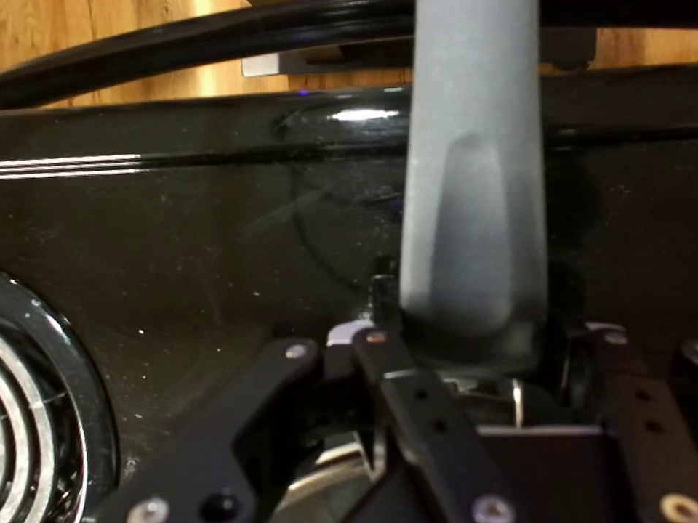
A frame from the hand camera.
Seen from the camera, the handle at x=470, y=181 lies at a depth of 15 cm.
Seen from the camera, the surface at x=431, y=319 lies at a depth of 15 cm.
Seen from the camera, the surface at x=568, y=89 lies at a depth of 20 cm.
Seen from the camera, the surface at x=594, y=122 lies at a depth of 20 cm.
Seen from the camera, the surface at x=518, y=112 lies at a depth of 15 cm.
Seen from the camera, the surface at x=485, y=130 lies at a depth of 15 cm.
